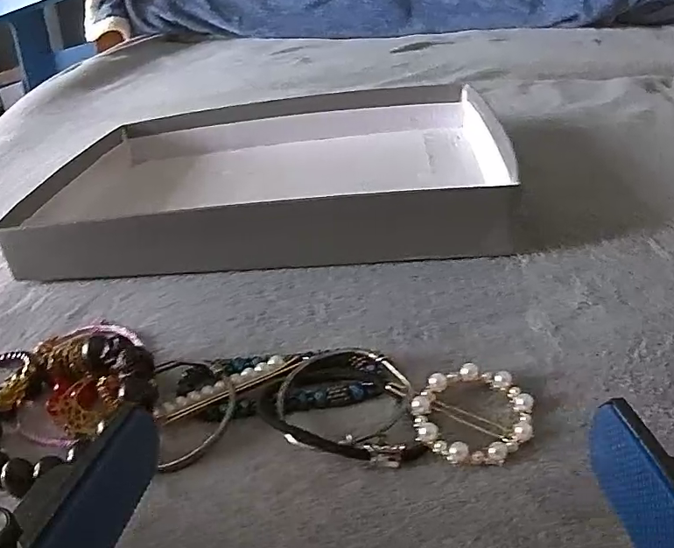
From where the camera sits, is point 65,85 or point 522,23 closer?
point 65,85

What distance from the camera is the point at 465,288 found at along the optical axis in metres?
0.232

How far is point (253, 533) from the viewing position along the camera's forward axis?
142mm

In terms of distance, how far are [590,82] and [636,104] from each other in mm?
96

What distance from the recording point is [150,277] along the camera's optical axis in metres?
0.275

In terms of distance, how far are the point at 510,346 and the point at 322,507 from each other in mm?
93

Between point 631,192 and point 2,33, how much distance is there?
2.418 m

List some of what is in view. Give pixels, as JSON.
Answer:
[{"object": "pearl ring brooch", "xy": [473, 414]}]

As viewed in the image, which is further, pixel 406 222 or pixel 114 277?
pixel 114 277

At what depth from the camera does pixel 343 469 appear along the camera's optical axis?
0.521 ft

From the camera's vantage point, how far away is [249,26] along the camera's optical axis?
41.25 inches

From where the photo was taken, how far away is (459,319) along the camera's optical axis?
0.214 m

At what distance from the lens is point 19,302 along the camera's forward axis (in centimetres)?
27.4

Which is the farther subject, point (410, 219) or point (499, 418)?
point (410, 219)

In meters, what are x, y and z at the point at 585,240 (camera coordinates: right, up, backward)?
(0.124, 0.017, -0.250)

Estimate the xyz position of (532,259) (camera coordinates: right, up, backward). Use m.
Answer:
(0.092, 0.007, -0.242)

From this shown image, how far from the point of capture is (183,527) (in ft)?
0.476
